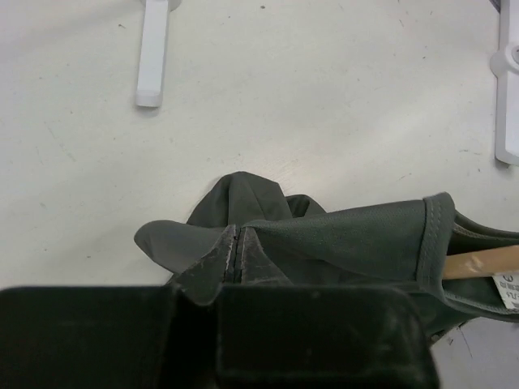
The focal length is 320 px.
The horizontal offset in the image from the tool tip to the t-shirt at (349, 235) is 54 mm right.
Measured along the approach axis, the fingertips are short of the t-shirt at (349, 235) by 6 mm.
